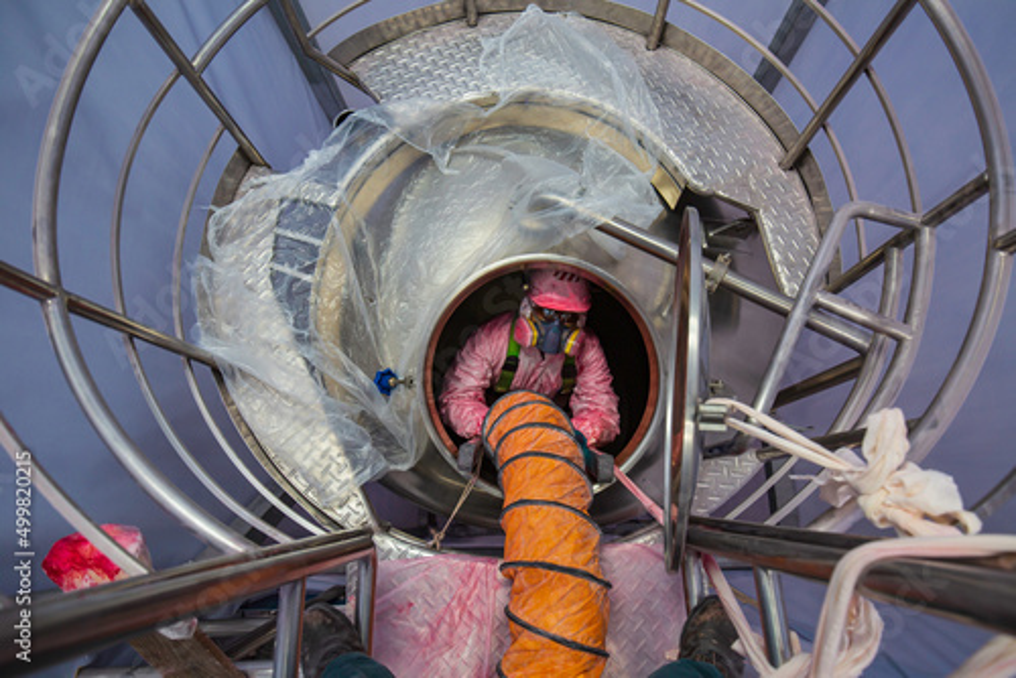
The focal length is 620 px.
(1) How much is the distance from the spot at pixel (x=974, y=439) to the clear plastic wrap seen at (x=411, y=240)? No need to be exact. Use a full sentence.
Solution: The distance separating the spot at pixel (x=974, y=439) and the clear plastic wrap seen at (x=411, y=240) is roughly 1.7 m.
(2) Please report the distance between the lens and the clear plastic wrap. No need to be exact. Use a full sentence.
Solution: The distance from the camera to the clear plastic wrap is 1.9 m.
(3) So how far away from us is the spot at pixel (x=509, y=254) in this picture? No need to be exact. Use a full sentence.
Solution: The distance from the camera to the spot at pixel (x=509, y=254) comes out to 1.9 m.
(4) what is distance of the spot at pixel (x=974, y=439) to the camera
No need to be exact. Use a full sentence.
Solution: The image puts the spot at pixel (x=974, y=439) at a depth of 1.7 m.
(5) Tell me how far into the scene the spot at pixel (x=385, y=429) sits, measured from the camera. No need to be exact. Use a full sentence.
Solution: The z-distance from the camera to the spot at pixel (x=385, y=429) is 1.8 m.
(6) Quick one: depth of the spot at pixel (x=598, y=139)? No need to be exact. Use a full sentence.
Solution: The image puts the spot at pixel (x=598, y=139) at a depth of 1.8 m.
